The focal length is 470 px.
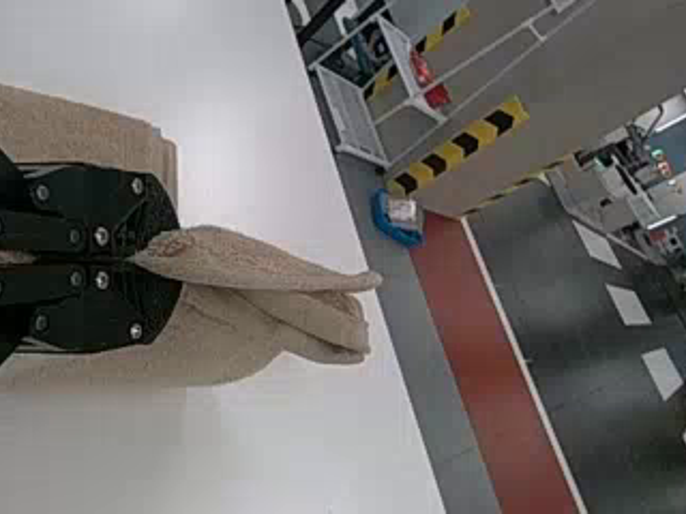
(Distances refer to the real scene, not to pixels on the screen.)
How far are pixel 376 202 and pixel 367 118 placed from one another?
1.994 feet

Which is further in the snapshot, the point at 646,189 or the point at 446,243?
the point at 646,189

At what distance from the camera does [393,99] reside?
2629 mm

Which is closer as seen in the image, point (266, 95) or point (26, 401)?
point (26, 401)

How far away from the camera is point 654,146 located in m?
10.434

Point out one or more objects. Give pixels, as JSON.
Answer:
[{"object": "towel", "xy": [254, 266]}]

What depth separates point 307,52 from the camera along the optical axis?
267.7 cm

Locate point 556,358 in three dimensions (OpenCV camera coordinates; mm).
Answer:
(1595, 762, 3488)

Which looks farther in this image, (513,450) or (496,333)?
(496,333)

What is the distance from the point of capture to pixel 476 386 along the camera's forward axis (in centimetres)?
242.2

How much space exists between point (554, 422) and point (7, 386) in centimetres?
321.1

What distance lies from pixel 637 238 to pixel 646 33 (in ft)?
32.712

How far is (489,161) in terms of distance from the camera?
99.41 inches

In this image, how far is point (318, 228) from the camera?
550mm

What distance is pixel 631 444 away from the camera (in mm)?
3884

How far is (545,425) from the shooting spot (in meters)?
2.828

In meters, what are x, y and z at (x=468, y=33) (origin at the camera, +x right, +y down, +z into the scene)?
(0.639, -1.145, 2.366)

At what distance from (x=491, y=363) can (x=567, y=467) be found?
2.700 ft
